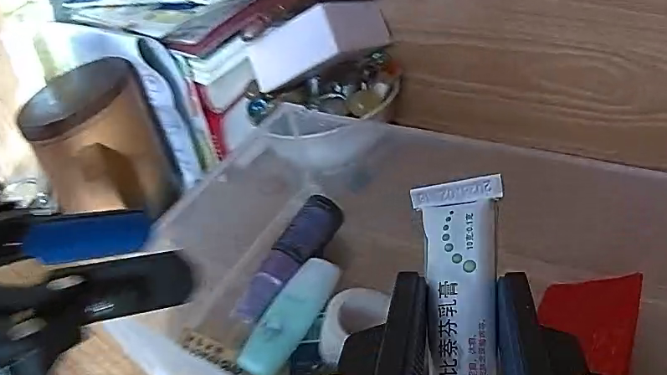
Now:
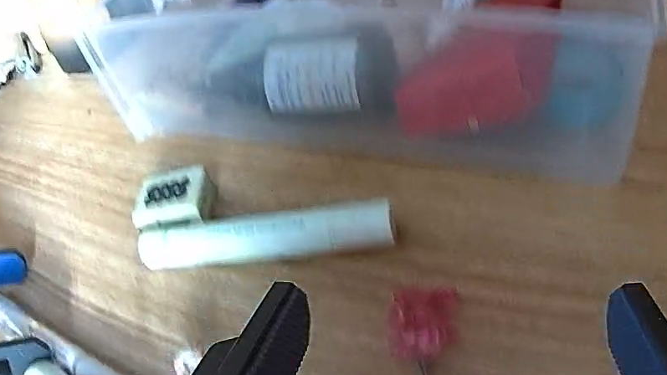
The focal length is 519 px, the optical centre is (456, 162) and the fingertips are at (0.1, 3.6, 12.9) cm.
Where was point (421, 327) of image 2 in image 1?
out of view
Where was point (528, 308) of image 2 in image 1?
out of view
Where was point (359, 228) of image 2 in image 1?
out of view
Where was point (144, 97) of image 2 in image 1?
[174, 349]
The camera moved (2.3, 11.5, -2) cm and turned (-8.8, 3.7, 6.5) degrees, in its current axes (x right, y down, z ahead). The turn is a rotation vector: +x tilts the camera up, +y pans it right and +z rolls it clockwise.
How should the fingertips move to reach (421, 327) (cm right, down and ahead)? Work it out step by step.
In image 1: out of view, so can't triangulate
Depth ≈ 16.1 cm
Right of the camera ≈ -1.1 cm
Down from the camera ≈ 5.3 cm
Offset = (right, down, depth) − fingertips = (-1.1, 5.3, 16.1) − (0.1, 3.6, 12.9) = (-1.2, 1.7, 3.2) cm
Between the fingers? no
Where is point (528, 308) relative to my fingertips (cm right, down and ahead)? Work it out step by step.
In image 1: out of view, so can't triangulate
Depth ≈ 16.2 cm
Right of the camera ≈ 2.3 cm
Down from the camera ≈ 4.7 cm
Offset = (right, down, depth) − fingertips = (2.3, 4.7, 16.2) − (0.1, 3.6, 12.9) = (2.2, 1.1, 3.3) cm
Between the fingers? no
